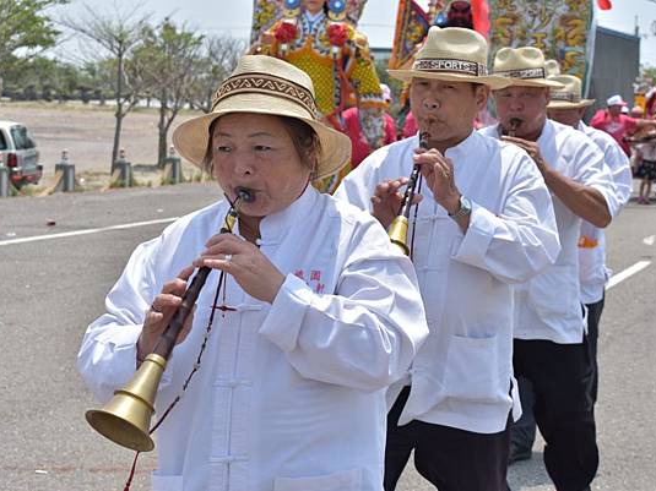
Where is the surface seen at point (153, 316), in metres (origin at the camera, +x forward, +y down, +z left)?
(2.54, 0.15, 0.36)

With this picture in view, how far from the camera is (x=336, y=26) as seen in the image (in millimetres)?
7082

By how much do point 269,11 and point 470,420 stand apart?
13.4 ft

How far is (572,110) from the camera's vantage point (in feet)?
21.2

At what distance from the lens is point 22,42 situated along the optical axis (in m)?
24.0

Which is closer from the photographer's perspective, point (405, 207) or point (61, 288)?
point (405, 207)

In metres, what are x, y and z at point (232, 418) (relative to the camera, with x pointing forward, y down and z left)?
(2.68, 0.37, 0.21)

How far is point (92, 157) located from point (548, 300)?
33.2 m

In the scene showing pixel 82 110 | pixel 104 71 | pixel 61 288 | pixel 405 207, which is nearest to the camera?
pixel 405 207

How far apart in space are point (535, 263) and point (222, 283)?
1.53 m

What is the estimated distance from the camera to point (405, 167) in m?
4.15

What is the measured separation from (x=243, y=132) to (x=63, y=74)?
72297 mm

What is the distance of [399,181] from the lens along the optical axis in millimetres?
3737

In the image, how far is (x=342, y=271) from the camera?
277cm

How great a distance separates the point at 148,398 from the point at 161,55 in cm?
3069

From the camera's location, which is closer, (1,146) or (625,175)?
(625,175)

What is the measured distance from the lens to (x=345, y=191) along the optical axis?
4.21 meters

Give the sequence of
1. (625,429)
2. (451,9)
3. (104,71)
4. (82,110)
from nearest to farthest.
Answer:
(625,429) → (451,9) → (104,71) → (82,110)

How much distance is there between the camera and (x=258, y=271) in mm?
2525

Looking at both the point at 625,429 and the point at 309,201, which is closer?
the point at 309,201

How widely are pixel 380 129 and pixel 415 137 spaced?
3122 millimetres

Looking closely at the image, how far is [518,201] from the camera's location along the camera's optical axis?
4.06m

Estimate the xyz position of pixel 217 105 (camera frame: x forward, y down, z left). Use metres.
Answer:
(2.79, -0.31, 0.25)
